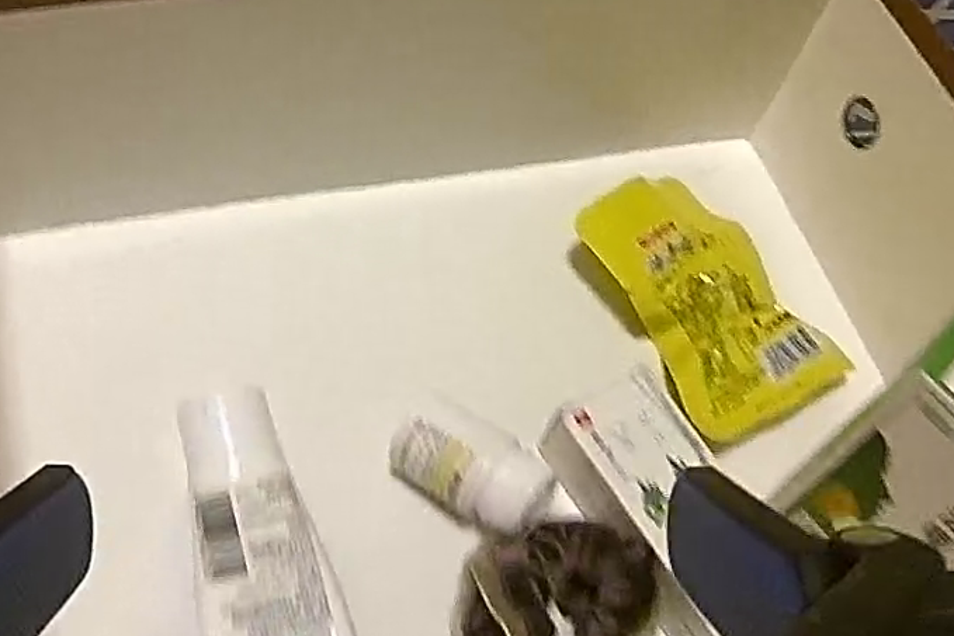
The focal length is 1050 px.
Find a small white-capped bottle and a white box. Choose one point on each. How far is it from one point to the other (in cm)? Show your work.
Small white-capped bottle: at (450, 454), depth ≈ 30.7 cm
White box: at (309, 176), depth ≈ 37.8 cm
Gap across the image ≈ 9.8 cm
Depth gap = 37.8 - 30.7 = 7.1 cm
Total distance = √(gap across the image² + depth gap²) = √(9.8² + 7.1²) = 12.1 cm
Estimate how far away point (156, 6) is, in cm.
29.1
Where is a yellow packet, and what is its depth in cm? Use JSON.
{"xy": [746, 358], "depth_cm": 36.4}
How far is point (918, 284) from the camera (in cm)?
35.9
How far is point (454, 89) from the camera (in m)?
0.363
